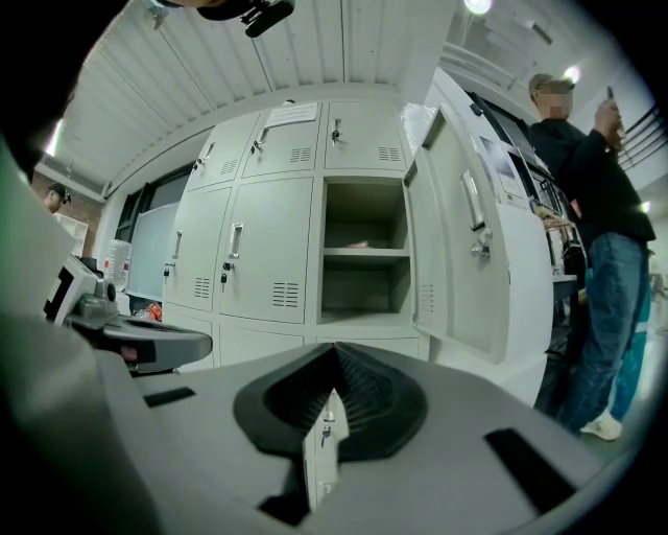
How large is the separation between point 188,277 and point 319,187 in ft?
1.699

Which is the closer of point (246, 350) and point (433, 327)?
point (433, 327)

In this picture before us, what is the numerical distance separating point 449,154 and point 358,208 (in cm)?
45.4

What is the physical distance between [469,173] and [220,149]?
837 mm

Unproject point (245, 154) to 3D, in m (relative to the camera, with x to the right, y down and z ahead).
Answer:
(-0.332, -0.420, 0.476)

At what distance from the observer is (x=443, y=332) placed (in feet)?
0.761

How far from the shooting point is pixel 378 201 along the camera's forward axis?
575 mm

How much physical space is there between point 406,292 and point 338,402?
410 millimetres

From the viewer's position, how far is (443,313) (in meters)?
0.241

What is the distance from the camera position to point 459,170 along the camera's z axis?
197 millimetres

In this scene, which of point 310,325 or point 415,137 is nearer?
point 310,325

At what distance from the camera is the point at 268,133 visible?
0.487m

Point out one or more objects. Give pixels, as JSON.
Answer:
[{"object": "person", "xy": [590, 208]}]

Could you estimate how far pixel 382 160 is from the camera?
434mm

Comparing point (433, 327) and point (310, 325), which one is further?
point (310, 325)

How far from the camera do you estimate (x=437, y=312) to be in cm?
25.8

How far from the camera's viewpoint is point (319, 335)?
366 mm

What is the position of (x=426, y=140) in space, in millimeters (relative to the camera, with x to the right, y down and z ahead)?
(202, -274, 262)
